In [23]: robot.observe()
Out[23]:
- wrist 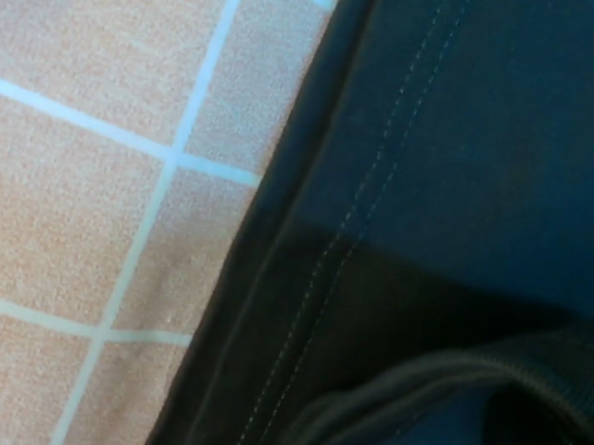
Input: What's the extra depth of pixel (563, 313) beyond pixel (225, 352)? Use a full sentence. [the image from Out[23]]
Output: Pixel (563, 313) is farther from the camera than pixel (225, 352) by 0.04 m.
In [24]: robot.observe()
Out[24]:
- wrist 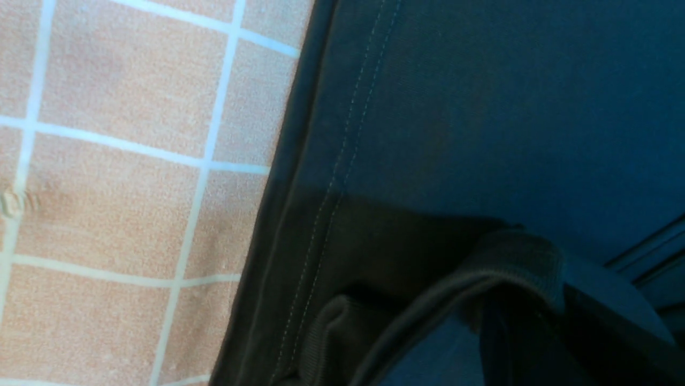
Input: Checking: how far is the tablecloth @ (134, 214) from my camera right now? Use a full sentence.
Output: The tablecloth @ (134, 214) has a depth from the camera of 0.15 m.
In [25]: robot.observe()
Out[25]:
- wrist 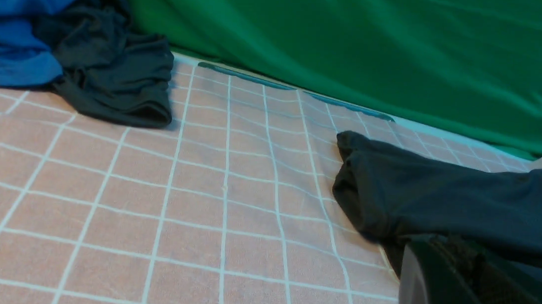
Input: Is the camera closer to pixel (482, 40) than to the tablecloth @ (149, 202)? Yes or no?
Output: No.
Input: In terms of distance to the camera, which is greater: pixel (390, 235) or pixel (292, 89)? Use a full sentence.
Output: Seen from the camera, of pixel (390, 235) and pixel (292, 89) the further one is pixel (292, 89).
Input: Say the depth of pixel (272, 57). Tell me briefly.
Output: The camera's distance to pixel (272, 57) comes out to 0.63 m.
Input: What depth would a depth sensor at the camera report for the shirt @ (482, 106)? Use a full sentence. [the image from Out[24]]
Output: The distance between the lens and the shirt @ (482, 106) is 0.19 m.
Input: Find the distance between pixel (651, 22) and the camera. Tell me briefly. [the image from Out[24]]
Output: Pixel (651, 22) is at a depth of 0.20 m.
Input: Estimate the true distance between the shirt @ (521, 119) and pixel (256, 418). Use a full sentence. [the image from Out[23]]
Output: The actual distance between the shirt @ (521, 119) and pixel (256, 418) is close to 0.10 m.
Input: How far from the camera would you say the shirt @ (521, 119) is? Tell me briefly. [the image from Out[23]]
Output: The shirt @ (521, 119) lies at roughly 0.19 m from the camera.
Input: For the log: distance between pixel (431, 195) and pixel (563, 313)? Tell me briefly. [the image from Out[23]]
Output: The Euclidean distance from pixel (431, 195) to pixel (563, 313) measures 0.06 m.
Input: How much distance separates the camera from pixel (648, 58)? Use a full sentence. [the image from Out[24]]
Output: Relative to the camera, pixel (648, 58) sits at a depth of 0.21 m.
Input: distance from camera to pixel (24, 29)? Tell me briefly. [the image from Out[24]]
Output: Measured from the camera, pixel (24, 29) is 0.12 m away.
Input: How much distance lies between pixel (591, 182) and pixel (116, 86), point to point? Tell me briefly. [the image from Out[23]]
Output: Between pixel (591, 182) and pixel (116, 86), the distance is 0.12 m.
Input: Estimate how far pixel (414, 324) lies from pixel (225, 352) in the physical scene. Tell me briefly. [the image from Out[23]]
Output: Pixel (225, 352) and pixel (414, 324) sit about 0.05 m from each other.
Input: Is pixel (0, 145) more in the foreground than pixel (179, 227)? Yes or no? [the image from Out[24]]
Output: Yes.
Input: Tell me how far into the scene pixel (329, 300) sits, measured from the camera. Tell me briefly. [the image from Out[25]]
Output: The photo places pixel (329, 300) at a depth of 0.32 m.
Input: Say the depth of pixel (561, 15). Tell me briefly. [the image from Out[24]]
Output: The photo places pixel (561, 15) at a depth of 0.19 m.
